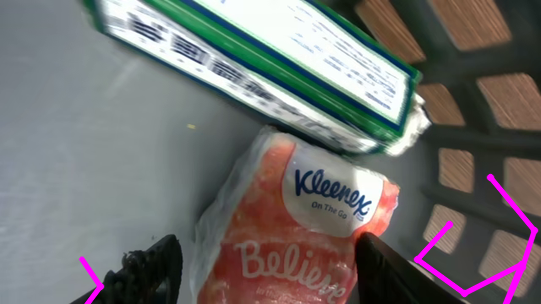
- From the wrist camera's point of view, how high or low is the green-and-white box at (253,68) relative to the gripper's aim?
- 6.1 centimeters up relative to the gripper axis.
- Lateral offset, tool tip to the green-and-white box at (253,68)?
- Best guess: 0.4 centimeters to the left.
